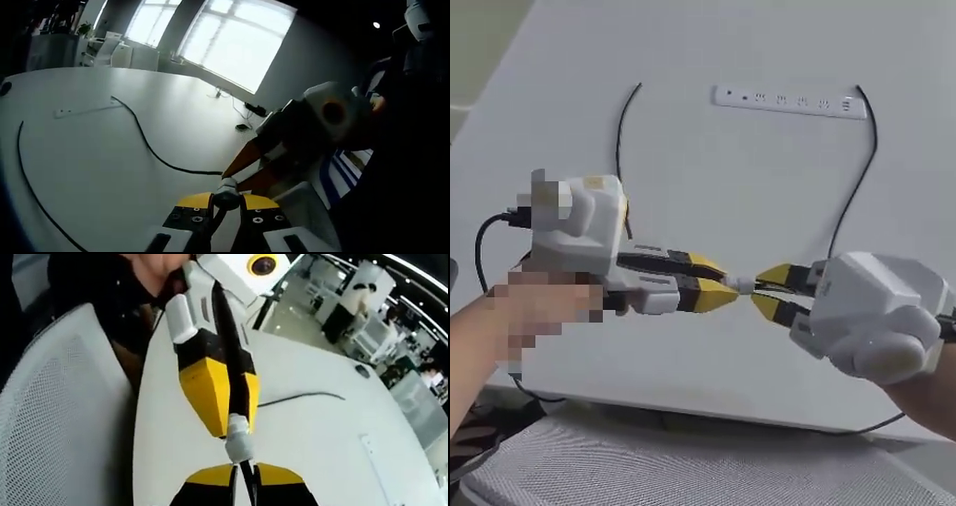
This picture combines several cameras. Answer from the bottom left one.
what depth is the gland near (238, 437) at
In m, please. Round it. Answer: 0.11 m.
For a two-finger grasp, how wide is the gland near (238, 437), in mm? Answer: 15 mm.
